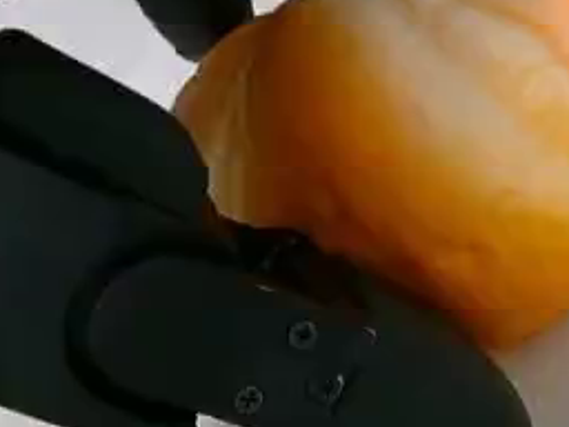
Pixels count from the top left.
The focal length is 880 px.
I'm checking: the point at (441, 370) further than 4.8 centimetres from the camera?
Yes

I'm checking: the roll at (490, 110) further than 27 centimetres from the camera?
No

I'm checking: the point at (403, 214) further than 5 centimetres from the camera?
Yes

